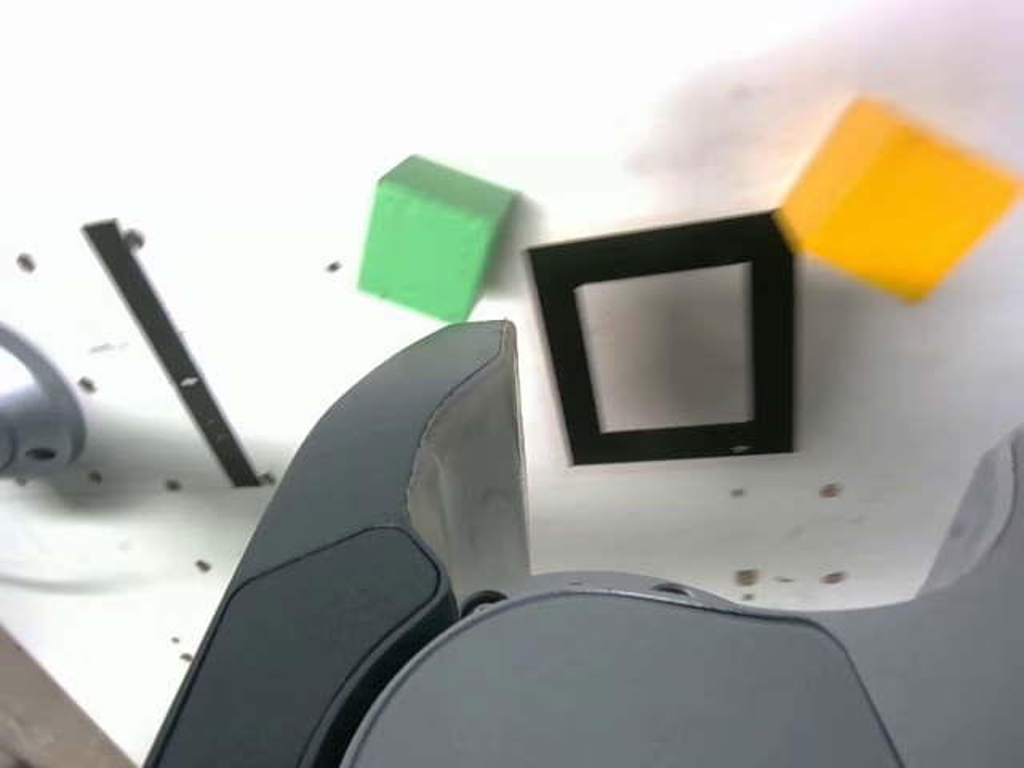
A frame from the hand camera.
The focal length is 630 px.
> Find the true width of the yellow cube at 890,204.
2.1 inches.
> Edge to edge, how wide is the green cube at 439,216?
1.6 inches.
